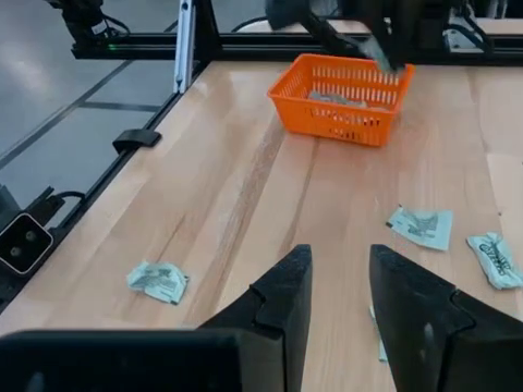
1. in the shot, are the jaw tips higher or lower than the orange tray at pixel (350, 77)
Lower.
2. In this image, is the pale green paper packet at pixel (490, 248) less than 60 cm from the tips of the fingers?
Yes.
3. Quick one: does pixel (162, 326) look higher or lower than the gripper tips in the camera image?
Lower.
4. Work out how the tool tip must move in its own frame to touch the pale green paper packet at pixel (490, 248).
Right by 14.7 cm, down by 8.9 cm, forward by 17.2 cm.
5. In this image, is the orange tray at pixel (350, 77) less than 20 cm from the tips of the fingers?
No.
